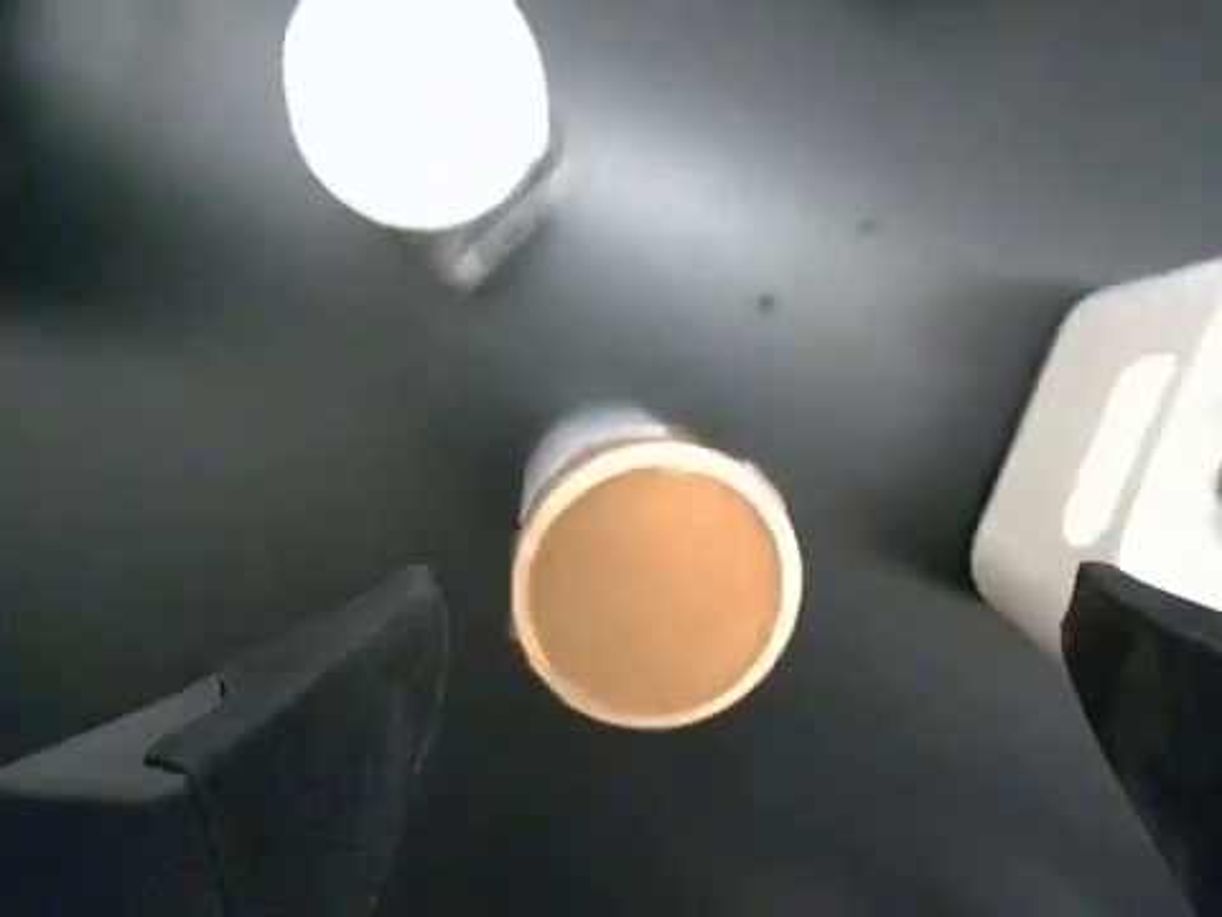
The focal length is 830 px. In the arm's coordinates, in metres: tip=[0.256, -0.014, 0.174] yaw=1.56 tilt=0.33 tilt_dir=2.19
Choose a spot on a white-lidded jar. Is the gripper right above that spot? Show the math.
White-lidded jar: pixel (421, 108)
Where the gripper would land: (655, 519)
Error right in the image: about -0.041 m
Error up in the image: about 0.077 m
Image right, in the arm's axes = (cos(yaw), sin(yaw)) = (cos(1.56), sin(1.56)) = (0.011, 1.000)
Image up, in the arm's axes = (-sin(yaw), cos(yaw)) = (-1.000, 0.011)
Move = error right * image right + error up * image up = -0.041 * (0.011, 1.000) + 0.077 * (-1.000, 0.011) = (-0.077, -0.040) m
New position = tip + move = (0.256, -0.014) + (-0.077, -0.040) = (0.179, -0.054) m
Distance to move = sqrt((-0.077)^2 + (-0.040)^2) = 0.087 m
Lined up (within 0.02 m)? 0.087 >= 0.02, so no
